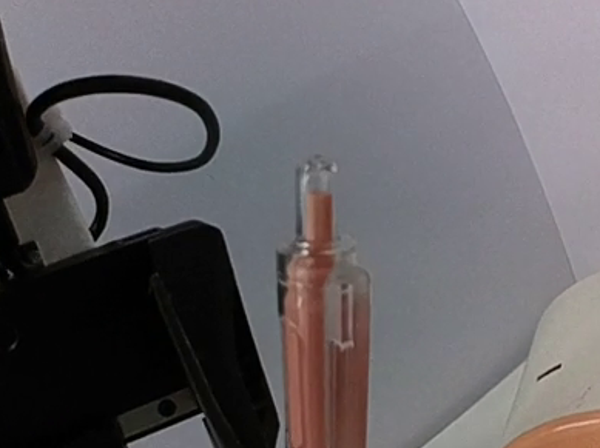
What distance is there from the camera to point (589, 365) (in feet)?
0.94

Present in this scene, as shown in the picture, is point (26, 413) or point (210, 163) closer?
point (26, 413)

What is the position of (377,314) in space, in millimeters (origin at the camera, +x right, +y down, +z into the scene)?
(96, 114, 652)

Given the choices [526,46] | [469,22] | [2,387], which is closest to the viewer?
[2,387]

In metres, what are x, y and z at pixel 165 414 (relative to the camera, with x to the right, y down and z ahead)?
(-0.041, 0.057, 0.148)

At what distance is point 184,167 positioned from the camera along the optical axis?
22.02 inches

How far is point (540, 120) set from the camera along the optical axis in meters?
0.67

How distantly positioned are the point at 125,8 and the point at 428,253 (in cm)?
47.4

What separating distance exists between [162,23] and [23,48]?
0.15 meters

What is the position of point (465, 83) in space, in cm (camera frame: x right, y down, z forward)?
(22.2, -19.4, 68.4)

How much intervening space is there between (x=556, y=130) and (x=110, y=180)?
560mm

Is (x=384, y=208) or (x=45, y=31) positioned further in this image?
(x=384, y=208)

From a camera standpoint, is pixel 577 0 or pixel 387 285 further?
pixel 387 285

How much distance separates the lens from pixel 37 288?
128 mm

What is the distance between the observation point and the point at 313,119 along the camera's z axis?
2.017 ft

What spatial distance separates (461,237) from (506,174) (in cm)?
11.9

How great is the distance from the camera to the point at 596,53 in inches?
20.61

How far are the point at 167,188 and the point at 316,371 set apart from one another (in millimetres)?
516

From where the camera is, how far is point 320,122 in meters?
0.62

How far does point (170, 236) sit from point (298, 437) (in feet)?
0.23

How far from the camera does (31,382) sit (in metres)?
0.13

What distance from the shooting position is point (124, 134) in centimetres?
54.5

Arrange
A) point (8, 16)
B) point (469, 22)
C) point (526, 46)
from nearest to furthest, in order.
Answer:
1. point (8, 16)
2. point (526, 46)
3. point (469, 22)
